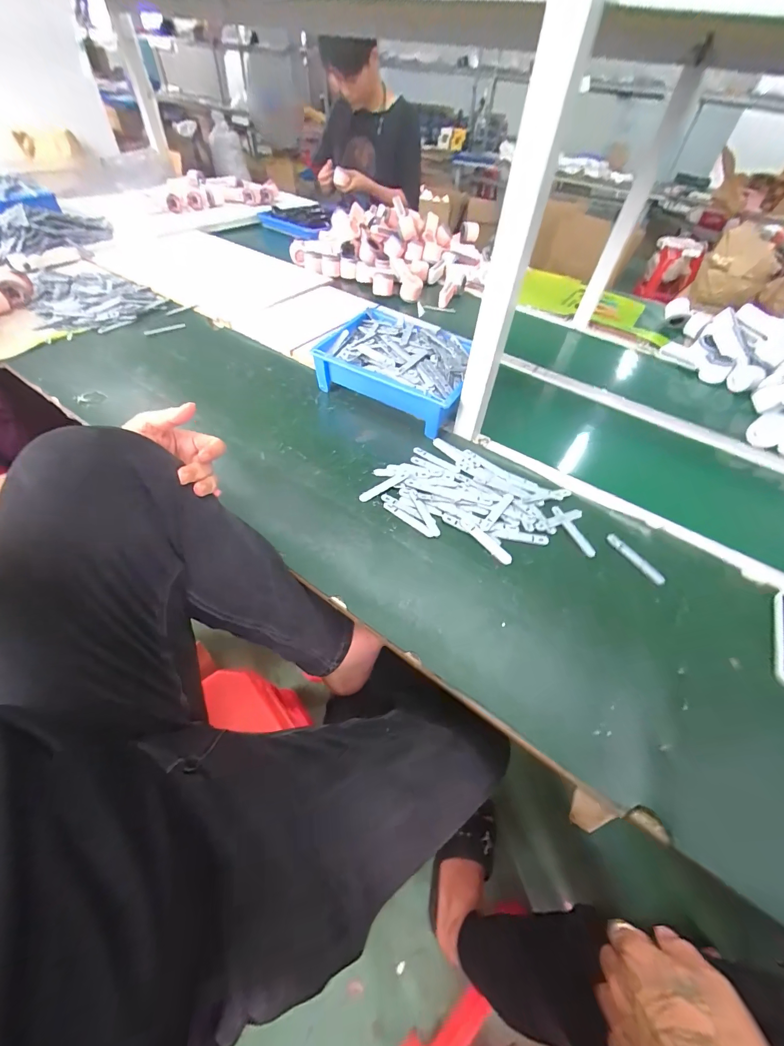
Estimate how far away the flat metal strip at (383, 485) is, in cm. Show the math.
Edge pixels: (360, 501), (407, 473)
Actual size ≈ 8.9 cm
Apparent size = √((407 − 360)² + (501 − 473)²) = 55 px
Focal length ≈ 370 px
Distance = focal length × actual size ÷ apparent size = 370 × 8.9 ÷ 55 = 59.9 cm
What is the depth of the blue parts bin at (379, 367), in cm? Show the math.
Edge pixels: (312, 348), (456, 411)
Actual size ≈ 32.0 cm
Apparent size = √((456 − 312)² + (411 − 348)²) = 157 px
Distance = focal length × actual size ÷ apparent size = 370 × 32.0 ÷ 157 = 75.4 cm
